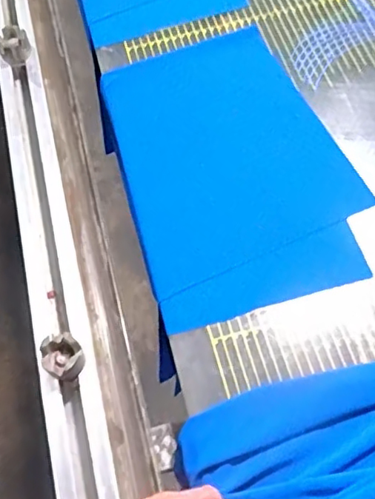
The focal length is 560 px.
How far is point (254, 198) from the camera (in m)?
0.62
